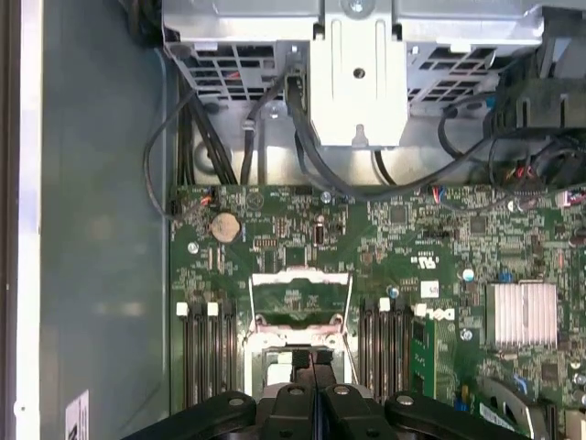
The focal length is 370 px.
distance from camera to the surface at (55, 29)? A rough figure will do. 13 centimeters.
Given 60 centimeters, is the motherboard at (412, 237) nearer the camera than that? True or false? True.
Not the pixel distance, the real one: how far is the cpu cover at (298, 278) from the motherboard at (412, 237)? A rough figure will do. 9 centimeters.
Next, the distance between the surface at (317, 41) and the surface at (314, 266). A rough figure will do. 14 centimeters.
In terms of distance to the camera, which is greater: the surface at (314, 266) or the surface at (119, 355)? The surface at (314, 266).
